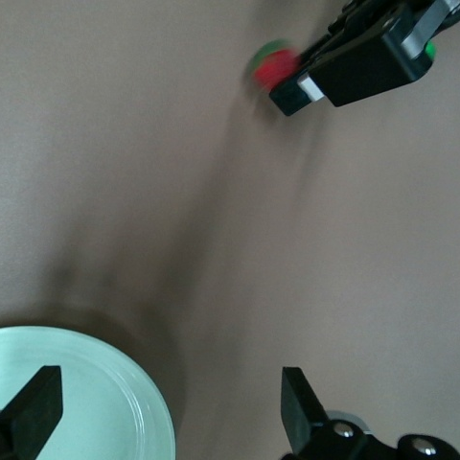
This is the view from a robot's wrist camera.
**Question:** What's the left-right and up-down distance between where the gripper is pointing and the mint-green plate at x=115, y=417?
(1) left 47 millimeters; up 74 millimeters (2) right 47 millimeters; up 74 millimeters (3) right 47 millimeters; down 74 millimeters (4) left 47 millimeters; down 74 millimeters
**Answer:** (4)

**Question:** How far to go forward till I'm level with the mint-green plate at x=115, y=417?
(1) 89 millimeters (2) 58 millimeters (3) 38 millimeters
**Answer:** (1)

